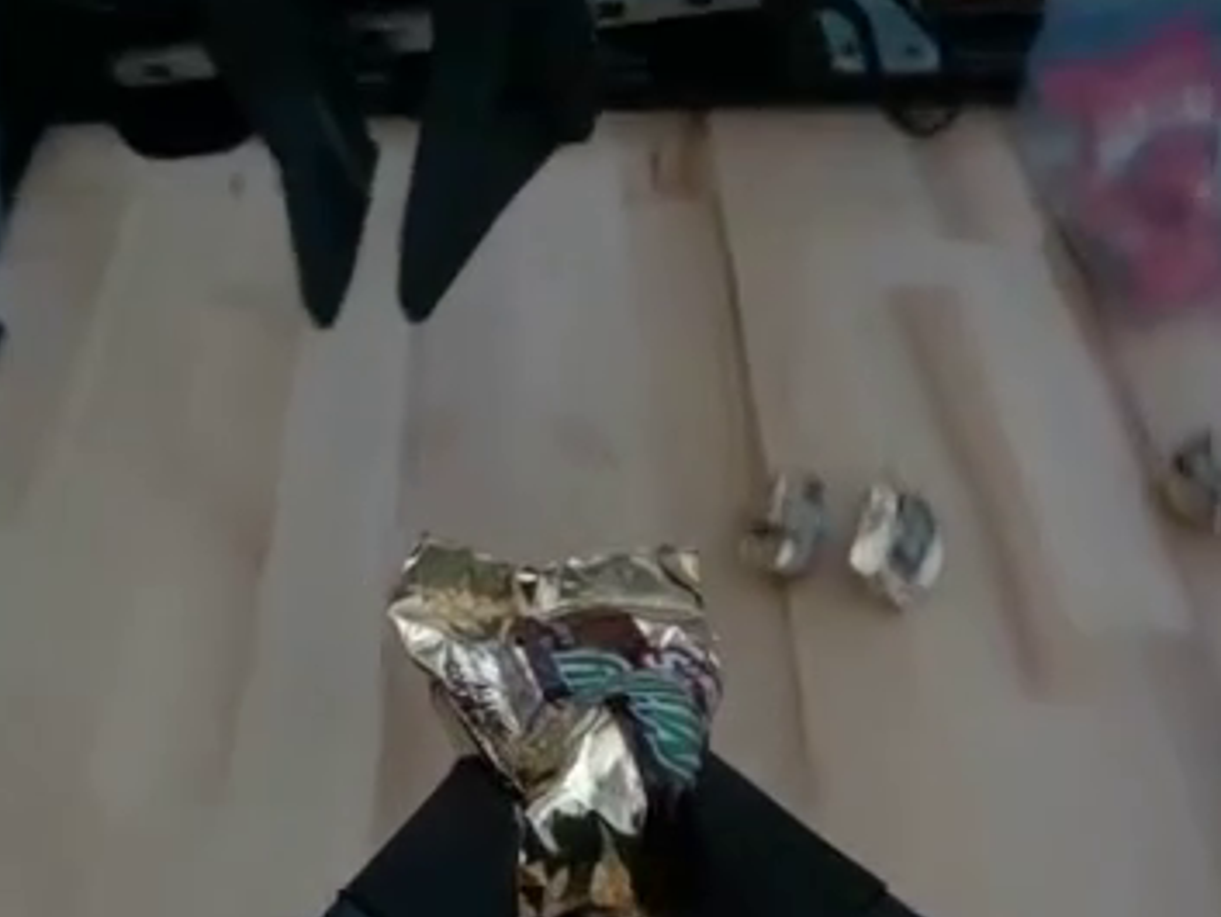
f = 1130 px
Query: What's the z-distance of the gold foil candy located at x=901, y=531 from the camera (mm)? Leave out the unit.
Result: 379
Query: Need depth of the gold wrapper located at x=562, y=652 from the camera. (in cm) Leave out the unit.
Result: 10.5
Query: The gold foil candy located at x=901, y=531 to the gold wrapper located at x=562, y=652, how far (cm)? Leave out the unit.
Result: 31.0
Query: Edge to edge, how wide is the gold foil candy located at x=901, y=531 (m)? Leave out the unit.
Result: 0.030
